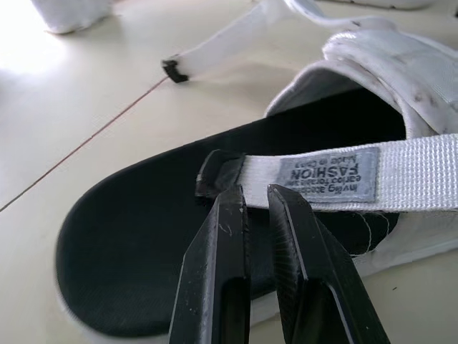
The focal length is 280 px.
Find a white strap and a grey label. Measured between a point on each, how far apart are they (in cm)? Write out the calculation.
White strap: pixel (416, 170), depth ≈ 8.8 cm
Grey label: pixel (336, 177), depth ≈ 10.1 cm
Offset across the image ≈ 2.1 cm
Depth offset = 10.1 - 8.8 = 1.3 cm
Straight-line distance = √(offset across the image² + depth offset²) = √(2.1² + 1.3²) = 2.5 cm
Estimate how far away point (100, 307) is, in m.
0.095
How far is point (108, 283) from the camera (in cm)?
10.0
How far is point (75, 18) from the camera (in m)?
0.324
